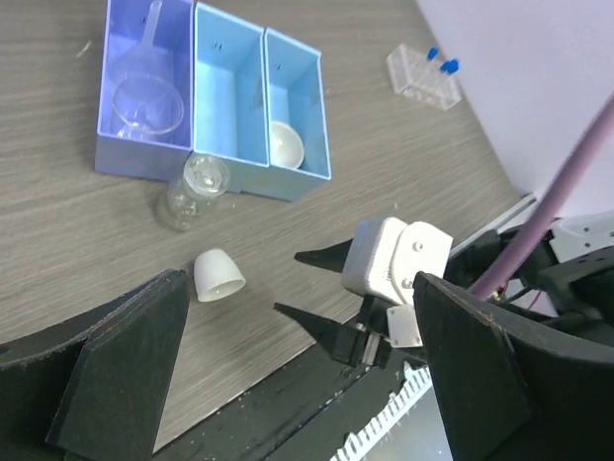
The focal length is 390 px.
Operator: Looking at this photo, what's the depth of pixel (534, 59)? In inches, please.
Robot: approx. 27.8 in
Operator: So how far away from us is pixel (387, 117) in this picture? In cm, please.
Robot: approx. 61.5 cm
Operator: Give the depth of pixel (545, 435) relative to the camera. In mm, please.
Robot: approx. 69 mm
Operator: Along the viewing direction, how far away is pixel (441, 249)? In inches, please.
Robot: approx. 7.9 in
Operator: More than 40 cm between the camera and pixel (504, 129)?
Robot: yep
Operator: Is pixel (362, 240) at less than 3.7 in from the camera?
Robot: nope
